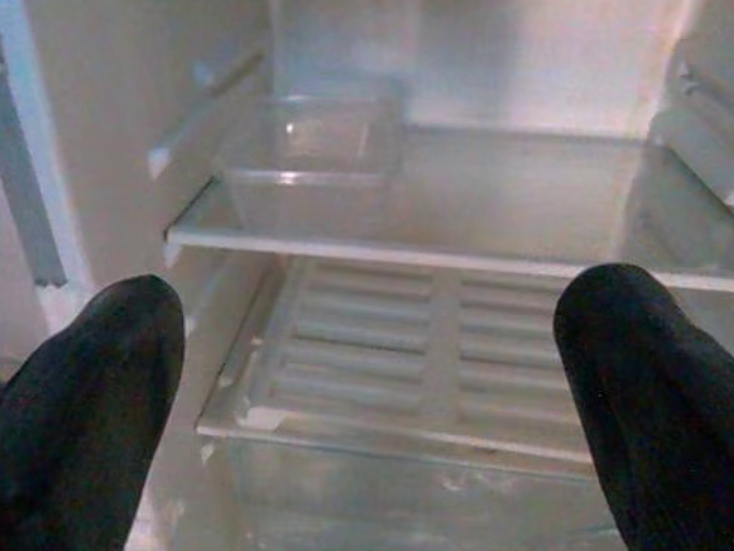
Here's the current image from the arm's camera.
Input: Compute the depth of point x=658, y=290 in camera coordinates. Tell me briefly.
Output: From the lens, point x=658, y=290 is about 9.4 centimetres away.
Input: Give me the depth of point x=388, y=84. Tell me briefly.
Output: The depth of point x=388, y=84 is 54.6 centimetres.
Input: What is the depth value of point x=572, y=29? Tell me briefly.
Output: In camera coordinates, point x=572, y=29 has a depth of 50.6 centimetres.
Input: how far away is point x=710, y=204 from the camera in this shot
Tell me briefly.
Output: Point x=710, y=204 is at a depth of 48.0 centimetres.
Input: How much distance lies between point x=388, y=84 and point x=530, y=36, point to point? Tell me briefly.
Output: The estimated distance from point x=530, y=36 to point x=388, y=84 is 12.3 centimetres.
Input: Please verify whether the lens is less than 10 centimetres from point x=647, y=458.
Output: Yep
